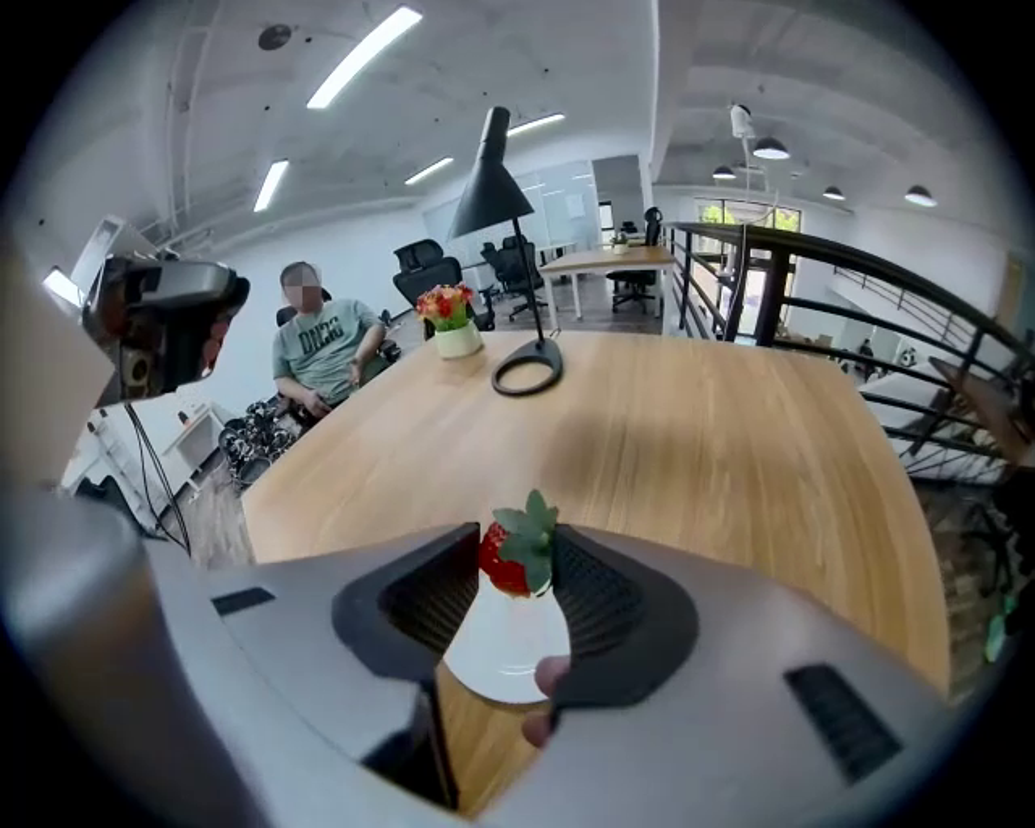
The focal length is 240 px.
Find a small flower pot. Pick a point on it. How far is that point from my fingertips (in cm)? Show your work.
Where the fingertips would meet: pixel (505, 521), depth ≈ 10.7 cm
Small flower pot: pixel (458, 343), depth ≈ 62.3 cm
Ahead = object depth - fingertip depth = 62.3 - 10.7 = 51.6 cm
Right of the fingertips ≈ -15.7 cm
Down from the fingertips ≈ -22.3 cm
Straight-line distance = √(ahead² + right² + down²) = √(51.6² + (-15.7)² + (-22.3)²) = 58.4 cm
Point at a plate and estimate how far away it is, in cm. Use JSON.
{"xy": [526, 628], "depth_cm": 17.0}
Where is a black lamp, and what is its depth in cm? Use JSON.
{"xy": [490, 199], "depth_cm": 28.0}
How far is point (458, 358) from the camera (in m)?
0.646
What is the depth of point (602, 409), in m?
0.370
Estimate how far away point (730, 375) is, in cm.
36.2
